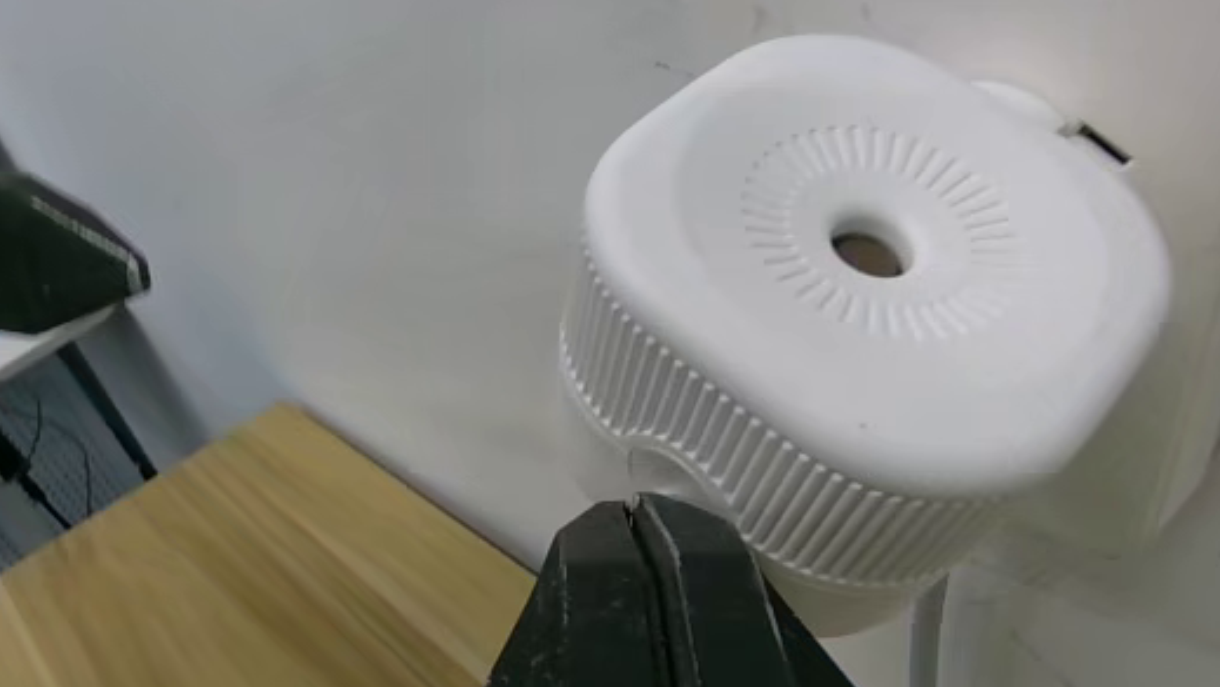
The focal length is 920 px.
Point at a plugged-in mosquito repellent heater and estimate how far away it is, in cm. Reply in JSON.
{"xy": [868, 299], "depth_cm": 9.2}
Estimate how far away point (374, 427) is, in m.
0.549
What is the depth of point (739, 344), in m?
0.085
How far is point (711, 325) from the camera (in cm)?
8.6
